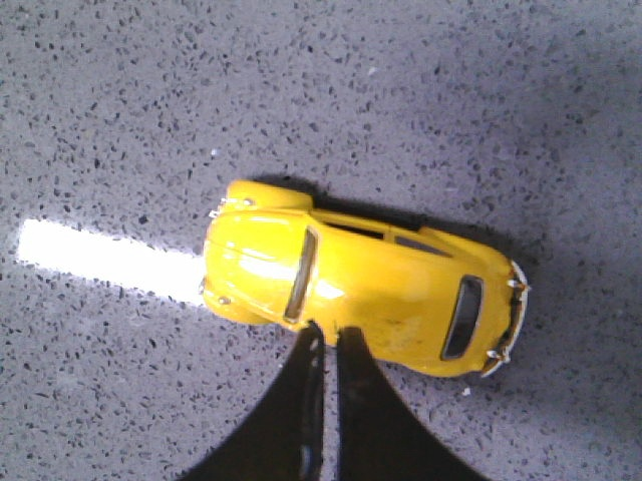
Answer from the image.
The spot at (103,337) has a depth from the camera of 188 mm.
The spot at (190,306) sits 185 mm from the camera.
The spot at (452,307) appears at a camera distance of 144 mm.
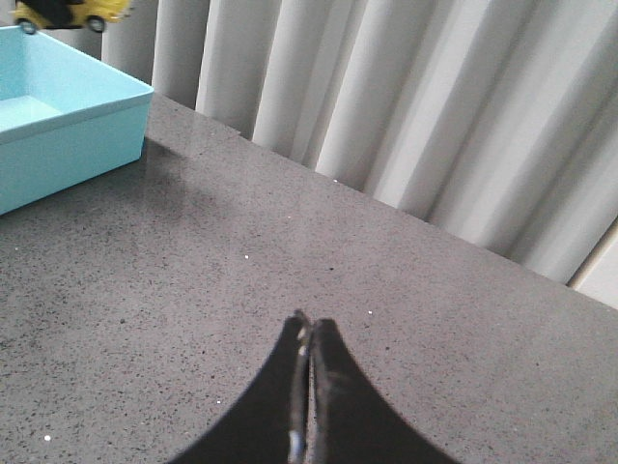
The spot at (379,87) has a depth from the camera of 682 mm.
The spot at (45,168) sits 517 mm from the camera.
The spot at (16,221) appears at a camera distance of 501 mm.
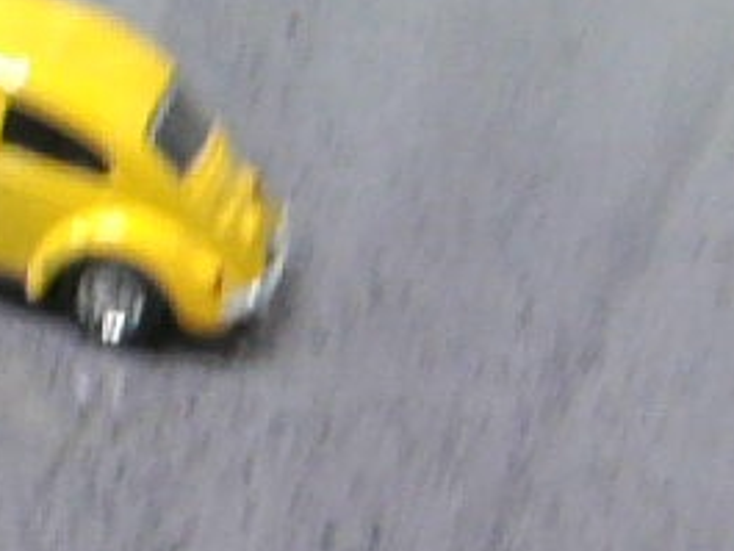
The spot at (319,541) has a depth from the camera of 203 mm.
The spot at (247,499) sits 206 mm from the camera.
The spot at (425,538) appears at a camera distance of 211 mm.
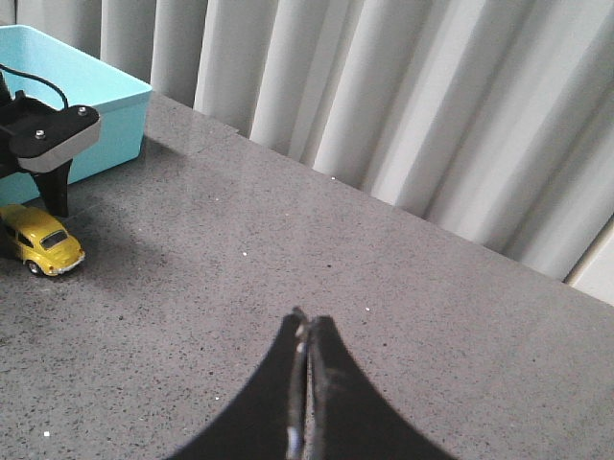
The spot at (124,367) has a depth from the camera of 392 mm.
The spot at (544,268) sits 690 mm from the camera.
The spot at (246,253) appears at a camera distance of 549 mm.
